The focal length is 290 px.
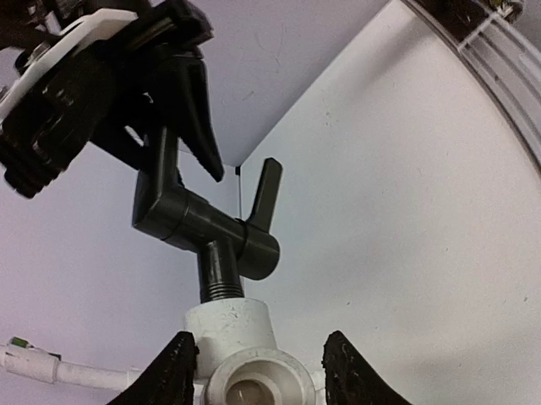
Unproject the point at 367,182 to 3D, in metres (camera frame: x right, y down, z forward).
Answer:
(0.175, -0.025, 0.462)

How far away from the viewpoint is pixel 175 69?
0.123m

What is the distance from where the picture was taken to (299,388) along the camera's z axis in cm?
8.5

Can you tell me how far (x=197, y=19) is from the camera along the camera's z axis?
12.1 centimetres

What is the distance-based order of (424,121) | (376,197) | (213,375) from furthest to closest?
(376,197) > (424,121) > (213,375)

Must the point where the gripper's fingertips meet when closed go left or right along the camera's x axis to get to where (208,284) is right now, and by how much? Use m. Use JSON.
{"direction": "left", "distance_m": 0.023}

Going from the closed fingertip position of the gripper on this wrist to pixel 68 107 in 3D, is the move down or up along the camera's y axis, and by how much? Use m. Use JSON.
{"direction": "up", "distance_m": 0.076}

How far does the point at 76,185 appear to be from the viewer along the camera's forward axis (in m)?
0.681

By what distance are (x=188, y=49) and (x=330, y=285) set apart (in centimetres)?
44.4

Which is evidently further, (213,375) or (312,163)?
(312,163)

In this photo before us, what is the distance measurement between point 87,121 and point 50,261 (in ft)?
2.290

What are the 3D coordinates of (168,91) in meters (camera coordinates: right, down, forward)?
(-0.046, -0.052, 0.128)

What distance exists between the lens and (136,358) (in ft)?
1.855

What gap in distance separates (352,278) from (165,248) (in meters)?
0.508

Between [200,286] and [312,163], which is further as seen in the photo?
[312,163]

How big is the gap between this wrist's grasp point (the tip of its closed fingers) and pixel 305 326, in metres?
0.461

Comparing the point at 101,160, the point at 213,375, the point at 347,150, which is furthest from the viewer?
the point at 101,160

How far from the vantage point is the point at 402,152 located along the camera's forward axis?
1.336 feet

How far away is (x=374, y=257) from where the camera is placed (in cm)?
41.1

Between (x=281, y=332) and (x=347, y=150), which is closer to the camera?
(x=347, y=150)

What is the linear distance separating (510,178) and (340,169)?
0.317 m

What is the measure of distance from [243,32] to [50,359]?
68.7 cm

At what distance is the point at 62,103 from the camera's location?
0.199ft

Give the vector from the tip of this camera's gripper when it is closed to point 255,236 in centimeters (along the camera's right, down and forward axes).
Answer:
(-0.4, -3.2, 4.8)

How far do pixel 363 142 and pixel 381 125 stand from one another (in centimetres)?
4.6

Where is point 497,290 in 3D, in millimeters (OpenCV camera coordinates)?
(262, 104, 236)

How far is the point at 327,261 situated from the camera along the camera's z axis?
1.646 ft
